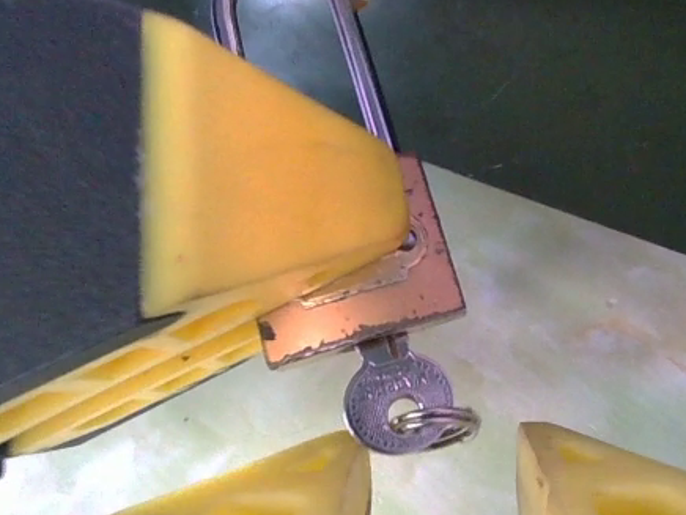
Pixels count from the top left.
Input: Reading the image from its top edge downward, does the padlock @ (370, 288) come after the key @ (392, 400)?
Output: No
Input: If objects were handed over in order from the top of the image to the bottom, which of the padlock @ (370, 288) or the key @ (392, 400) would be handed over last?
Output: The key
